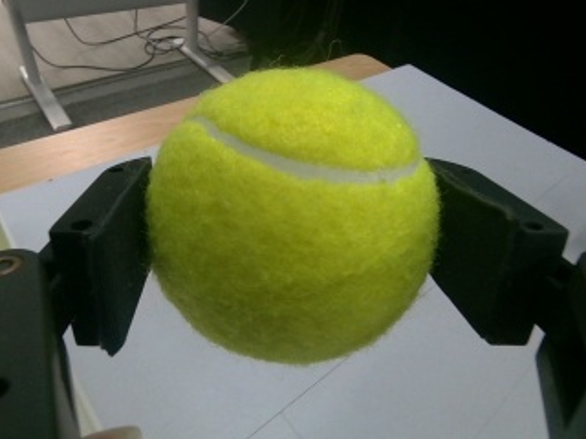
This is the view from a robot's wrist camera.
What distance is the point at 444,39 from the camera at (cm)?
Around 140 centimeters.
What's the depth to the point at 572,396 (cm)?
7 centimeters from the camera.
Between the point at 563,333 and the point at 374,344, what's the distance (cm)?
Approximately 25 centimeters.
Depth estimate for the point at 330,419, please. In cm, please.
Roughly 27 centimeters.
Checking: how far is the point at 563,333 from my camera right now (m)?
The camera is 0.08 meters from the point at 563,333.
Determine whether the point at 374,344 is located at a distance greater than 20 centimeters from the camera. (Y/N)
Y
